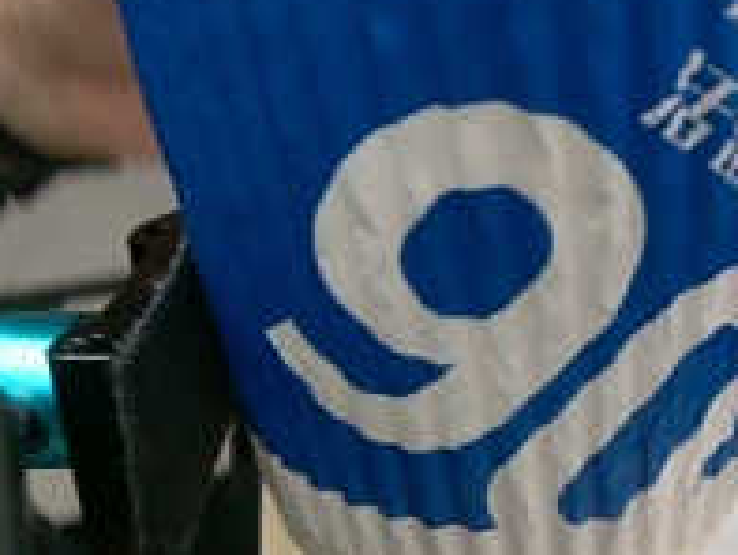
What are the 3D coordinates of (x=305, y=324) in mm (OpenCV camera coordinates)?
(-6, 4, 75)

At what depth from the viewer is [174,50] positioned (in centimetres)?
6.5

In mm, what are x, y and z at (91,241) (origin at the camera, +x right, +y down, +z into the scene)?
(-549, -69, 1668)

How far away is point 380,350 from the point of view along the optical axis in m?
0.073

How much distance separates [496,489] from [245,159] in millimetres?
39

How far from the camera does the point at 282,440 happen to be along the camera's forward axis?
0.088 metres

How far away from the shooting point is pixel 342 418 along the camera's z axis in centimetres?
7.9

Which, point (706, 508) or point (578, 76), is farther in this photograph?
point (706, 508)

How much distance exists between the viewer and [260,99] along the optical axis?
0.063 metres

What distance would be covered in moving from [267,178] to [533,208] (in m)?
0.022

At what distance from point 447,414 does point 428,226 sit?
0.019 meters

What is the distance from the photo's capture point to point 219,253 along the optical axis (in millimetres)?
77

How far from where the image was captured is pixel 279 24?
5.8 centimetres

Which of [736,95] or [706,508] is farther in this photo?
[706,508]

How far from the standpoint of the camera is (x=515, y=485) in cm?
7.7

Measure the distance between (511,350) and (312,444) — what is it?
0.99 inches

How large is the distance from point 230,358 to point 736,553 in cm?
18.7

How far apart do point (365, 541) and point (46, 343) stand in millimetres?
39

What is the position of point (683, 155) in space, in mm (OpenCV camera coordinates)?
(24, -9, 60)

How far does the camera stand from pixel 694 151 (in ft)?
0.197

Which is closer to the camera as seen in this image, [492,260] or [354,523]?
[492,260]
